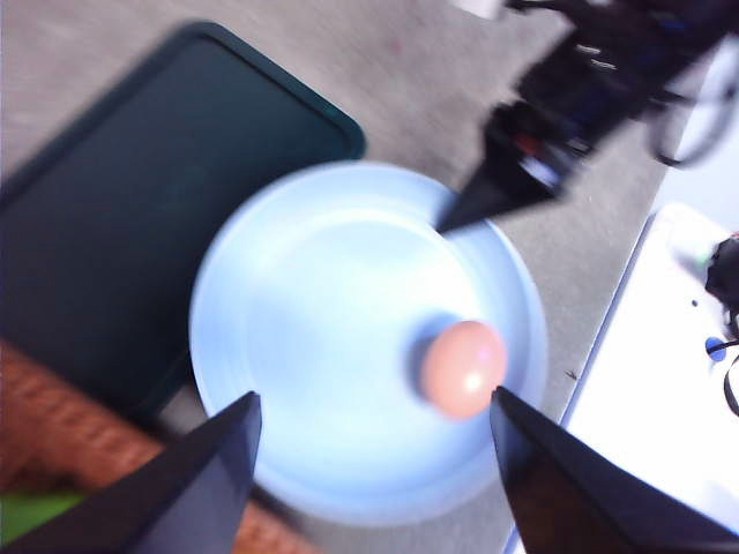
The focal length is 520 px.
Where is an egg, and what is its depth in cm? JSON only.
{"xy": [465, 360], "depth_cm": 28.4}
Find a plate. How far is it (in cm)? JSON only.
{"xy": [329, 283], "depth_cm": 32.7}
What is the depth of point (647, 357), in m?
0.400
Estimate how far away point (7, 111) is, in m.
0.347
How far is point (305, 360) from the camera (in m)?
0.309
